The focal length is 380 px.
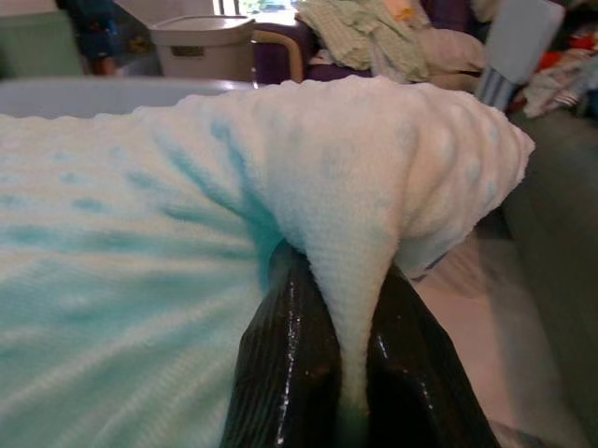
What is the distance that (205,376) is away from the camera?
3.25 inches

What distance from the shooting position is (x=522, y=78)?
3.233 feet

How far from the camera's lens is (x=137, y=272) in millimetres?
94

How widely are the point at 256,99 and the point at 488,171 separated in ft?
0.253

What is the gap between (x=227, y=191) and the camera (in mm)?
106

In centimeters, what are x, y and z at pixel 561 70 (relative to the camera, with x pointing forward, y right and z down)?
(94.7, 65.1, -38.6)

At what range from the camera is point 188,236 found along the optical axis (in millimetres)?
104

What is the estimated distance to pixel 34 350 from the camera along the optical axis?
0.263 ft

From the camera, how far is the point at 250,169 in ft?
0.333

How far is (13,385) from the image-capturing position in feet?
0.254

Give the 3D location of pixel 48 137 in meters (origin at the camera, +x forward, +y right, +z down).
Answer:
(0.154, -0.104, -0.035)

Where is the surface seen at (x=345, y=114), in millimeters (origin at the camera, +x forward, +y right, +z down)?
(95, 11, -27)

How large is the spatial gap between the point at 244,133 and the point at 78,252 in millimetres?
55

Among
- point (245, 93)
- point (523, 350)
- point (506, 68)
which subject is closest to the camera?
point (245, 93)

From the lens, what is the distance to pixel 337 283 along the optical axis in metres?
0.065

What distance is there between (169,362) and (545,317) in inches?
38.98

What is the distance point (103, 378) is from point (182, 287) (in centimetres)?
2.6

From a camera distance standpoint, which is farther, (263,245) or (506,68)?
(506,68)

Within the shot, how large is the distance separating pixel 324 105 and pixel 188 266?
58mm

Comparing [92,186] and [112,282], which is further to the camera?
[92,186]

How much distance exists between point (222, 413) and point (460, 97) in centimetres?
12.7

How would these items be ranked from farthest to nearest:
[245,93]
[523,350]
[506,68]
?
[506,68] → [523,350] → [245,93]
